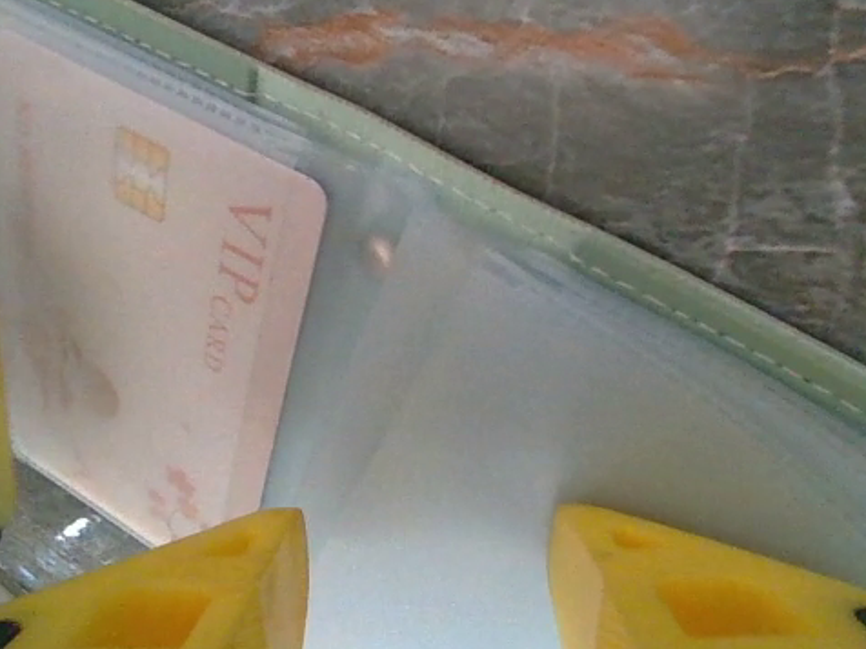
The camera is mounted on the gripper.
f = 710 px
Q1. If you cut out the gold chip at <140, 175> and the wallet at <382, 140> and pasted them in a row reversing their left-to-right order, which would be leftmost, the wallet at <382, 140> or the gold chip at <140, 175>? Return JSON.
A1. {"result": "the wallet"}

Q2. Would it be a mistake to describe the wallet at <382, 140> as being to the left of the gold chip at <140, 175> in this photo? Return JSON.
A2. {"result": "yes"}

